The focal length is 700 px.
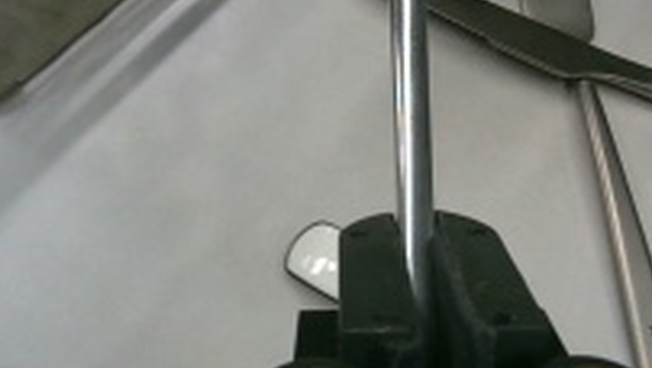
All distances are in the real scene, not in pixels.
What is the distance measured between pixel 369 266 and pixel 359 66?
0.14m

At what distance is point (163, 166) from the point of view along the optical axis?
0.657 ft

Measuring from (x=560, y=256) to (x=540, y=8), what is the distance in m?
0.09

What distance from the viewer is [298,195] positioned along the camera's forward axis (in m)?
0.20

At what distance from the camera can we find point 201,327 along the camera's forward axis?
0.18 m

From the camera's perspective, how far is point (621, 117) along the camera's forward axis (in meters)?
0.21

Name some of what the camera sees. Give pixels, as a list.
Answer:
- metal rod (408, 46)

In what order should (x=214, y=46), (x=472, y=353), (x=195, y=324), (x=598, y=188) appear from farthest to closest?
1. (x=214, y=46)
2. (x=598, y=188)
3. (x=195, y=324)
4. (x=472, y=353)

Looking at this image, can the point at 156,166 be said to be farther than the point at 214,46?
No

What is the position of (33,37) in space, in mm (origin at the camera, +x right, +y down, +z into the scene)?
(-82, -41, 203)

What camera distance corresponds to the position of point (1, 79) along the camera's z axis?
0.662 feet

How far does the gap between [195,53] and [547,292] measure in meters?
0.13

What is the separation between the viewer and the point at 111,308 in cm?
17.8

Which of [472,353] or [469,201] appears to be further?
[469,201]

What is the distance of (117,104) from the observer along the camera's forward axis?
211 mm

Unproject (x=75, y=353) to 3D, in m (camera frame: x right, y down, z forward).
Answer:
(-0.061, 0.042, 0.172)

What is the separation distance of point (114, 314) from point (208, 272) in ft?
0.08

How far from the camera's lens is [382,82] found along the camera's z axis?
217mm
